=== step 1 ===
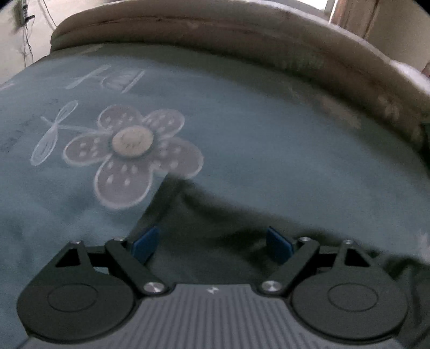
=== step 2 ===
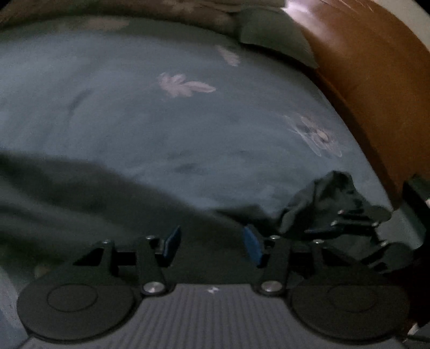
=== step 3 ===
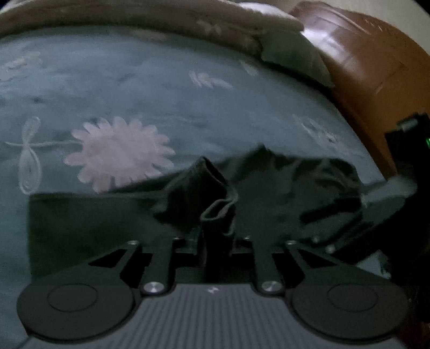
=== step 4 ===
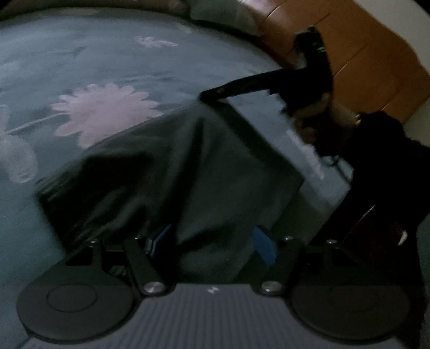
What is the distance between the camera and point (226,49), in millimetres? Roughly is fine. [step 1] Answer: Maybe 508 millimetres.
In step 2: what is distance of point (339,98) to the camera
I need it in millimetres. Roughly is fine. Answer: Roughly 712 millimetres.
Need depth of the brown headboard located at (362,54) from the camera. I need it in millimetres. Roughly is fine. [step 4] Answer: Around 576 millimetres.
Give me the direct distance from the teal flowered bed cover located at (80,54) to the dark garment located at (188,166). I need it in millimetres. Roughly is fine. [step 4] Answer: Straight line: 323 millimetres.
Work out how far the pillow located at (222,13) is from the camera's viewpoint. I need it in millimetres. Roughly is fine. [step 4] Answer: I'd say 716 millimetres.
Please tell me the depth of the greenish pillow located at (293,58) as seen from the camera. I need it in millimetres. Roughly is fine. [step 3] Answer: Approximately 750 millimetres.
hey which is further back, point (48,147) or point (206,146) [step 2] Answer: Farther: point (206,146)
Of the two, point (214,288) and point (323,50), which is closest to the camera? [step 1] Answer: Point (214,288), I think.
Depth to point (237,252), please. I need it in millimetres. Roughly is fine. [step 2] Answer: The depth is 211 millimetres.
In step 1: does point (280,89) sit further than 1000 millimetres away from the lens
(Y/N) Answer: N
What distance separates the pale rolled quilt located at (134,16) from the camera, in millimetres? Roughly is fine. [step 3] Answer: 585 millimetres.
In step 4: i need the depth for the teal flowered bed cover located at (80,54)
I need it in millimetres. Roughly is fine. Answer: Estimated at 260 millimetres.
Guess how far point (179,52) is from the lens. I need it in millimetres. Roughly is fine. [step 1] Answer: 482 millimetres, roughly.
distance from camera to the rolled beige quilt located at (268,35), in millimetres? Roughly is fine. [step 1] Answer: Somewhere near 467 millimetres.
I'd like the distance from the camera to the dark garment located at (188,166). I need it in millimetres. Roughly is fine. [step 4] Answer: About 206 millimetres.
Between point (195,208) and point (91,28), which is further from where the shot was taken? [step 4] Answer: Looks like point (91,28).
